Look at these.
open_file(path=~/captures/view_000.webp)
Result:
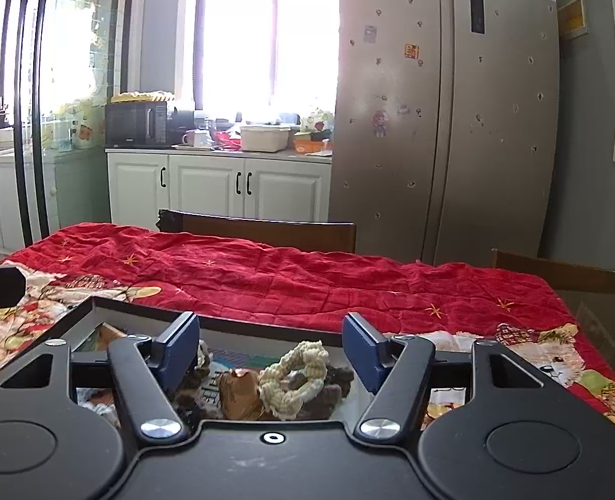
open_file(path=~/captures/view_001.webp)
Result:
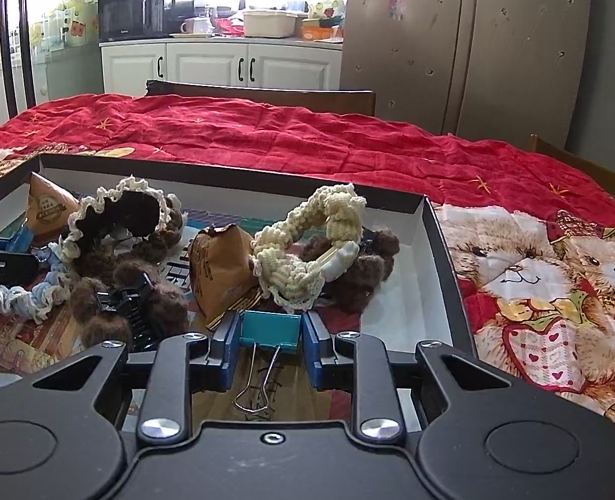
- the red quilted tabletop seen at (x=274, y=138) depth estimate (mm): 402
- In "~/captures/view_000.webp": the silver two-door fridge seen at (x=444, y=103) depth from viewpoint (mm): 1262
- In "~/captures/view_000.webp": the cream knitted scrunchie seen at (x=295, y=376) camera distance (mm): 303
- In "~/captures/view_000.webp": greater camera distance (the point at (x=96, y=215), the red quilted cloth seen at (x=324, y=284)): point at (x=96, y=215)
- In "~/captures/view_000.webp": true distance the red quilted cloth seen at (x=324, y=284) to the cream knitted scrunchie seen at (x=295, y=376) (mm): 259
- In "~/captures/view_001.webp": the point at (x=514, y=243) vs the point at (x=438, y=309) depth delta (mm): 94
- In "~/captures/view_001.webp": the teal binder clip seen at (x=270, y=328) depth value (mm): 130
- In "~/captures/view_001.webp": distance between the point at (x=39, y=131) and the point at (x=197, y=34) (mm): 1478
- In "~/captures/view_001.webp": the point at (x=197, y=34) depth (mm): 1578
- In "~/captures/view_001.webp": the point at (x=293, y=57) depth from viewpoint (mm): 1551
